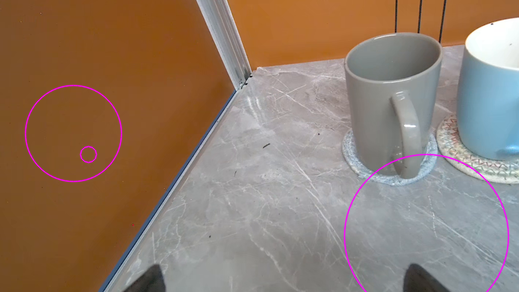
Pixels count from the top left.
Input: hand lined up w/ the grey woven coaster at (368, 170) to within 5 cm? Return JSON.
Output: {"result": false}
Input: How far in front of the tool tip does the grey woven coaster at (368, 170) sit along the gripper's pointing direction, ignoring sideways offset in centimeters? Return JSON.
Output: {"result_cm": 17.5}
